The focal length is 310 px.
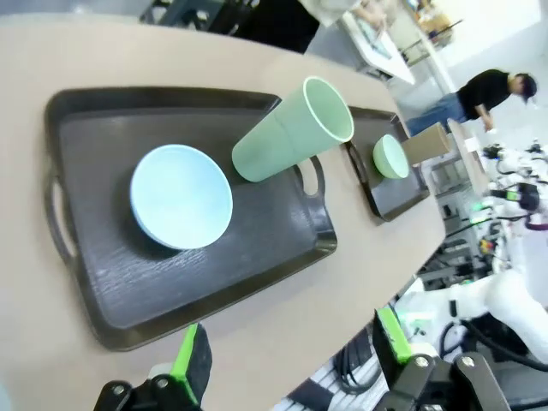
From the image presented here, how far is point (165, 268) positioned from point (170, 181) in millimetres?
99

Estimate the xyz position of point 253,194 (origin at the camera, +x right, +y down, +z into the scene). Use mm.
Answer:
(-25, -27, 487)

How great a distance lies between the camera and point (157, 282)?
0.328 m

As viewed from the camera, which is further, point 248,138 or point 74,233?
point 248,138

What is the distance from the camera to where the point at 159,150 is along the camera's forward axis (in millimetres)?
332

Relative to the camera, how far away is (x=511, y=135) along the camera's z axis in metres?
3.353

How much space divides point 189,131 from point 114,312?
0.870 ft

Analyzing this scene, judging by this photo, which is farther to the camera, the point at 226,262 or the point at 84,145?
the point at 226,262

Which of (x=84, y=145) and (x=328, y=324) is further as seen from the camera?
(x=328, y=324)

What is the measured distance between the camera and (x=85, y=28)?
328mm

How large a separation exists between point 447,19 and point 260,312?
195.57 inches

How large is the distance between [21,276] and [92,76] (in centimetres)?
25.6

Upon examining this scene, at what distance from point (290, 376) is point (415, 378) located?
419mm

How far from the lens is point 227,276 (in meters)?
0.402

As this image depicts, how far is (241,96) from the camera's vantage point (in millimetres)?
501

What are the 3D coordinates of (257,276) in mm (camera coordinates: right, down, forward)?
(-16, 92, 435)

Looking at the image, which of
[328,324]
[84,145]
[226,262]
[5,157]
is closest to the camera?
[5,157]

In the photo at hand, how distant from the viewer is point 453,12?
10.891ft

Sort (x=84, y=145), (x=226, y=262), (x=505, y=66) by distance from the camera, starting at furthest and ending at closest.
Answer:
(x=505, y=66), (x=226, y=262), (x=84, y=145)

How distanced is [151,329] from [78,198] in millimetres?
159

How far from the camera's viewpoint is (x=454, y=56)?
11.452 feet

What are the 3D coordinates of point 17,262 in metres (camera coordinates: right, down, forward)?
(-0.235, 0.047, 0.220)

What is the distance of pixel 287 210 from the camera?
0.537 m
